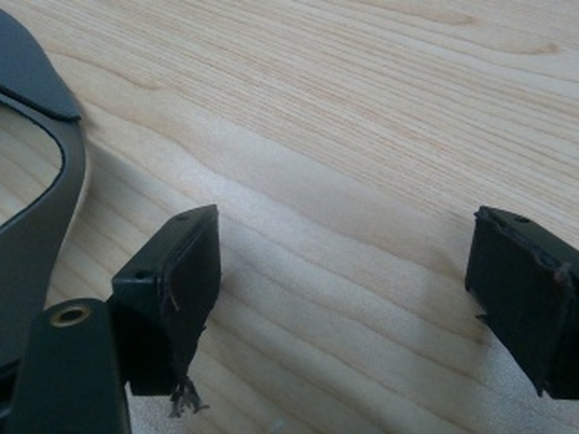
> Quick one: depth of the visor at (13, 245)?
93mm
> Of point (118, 116) and point (246, 243), which one is farther from the camera?
Point (118, 116)
> how far away is point (375, 301) from the camera in this shot
103mm
